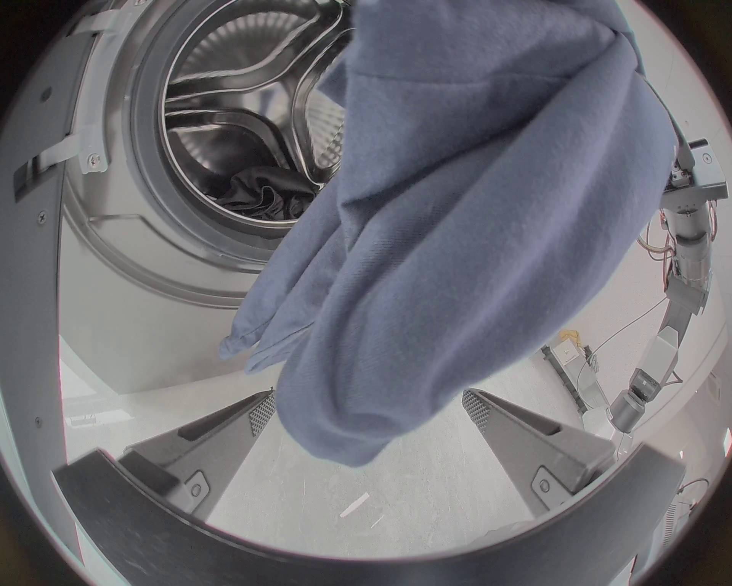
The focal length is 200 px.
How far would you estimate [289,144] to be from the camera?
0.347m

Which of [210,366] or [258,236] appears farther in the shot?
[210,366]

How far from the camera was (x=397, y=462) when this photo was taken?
399 mm

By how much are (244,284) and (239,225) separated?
0.244ft

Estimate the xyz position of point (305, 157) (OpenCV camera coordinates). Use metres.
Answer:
(-0.140, -0.314, 0.396)

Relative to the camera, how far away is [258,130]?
28.6cm

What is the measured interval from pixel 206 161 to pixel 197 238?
29.3cm

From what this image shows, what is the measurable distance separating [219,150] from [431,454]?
886mm

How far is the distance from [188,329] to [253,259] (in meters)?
0.134

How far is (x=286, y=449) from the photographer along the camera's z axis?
1.036 feet

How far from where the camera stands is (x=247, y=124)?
10.38 inches

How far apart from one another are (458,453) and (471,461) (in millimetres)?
72

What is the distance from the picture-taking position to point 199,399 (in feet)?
0.943

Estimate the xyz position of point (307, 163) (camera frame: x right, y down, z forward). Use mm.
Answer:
(-138, -309, 412)

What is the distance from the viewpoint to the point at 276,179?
0.286 meters

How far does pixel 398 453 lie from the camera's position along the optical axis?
16.42 inches

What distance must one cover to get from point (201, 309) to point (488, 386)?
3.652ft

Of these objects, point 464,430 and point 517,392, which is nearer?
point 464,430

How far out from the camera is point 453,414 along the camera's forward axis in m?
0.595

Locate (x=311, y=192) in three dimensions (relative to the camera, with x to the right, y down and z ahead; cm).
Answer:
(-9.3, -17.2, 31.1)

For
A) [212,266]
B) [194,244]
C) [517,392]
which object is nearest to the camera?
[194,244]

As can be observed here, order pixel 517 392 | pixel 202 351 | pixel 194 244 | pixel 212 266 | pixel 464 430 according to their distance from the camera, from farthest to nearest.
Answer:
pixel 517 392, pixel 464 430, pixel 202 351, pixel 212 266, pixel 194 244

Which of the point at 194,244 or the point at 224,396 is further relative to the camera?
the point at 224,396
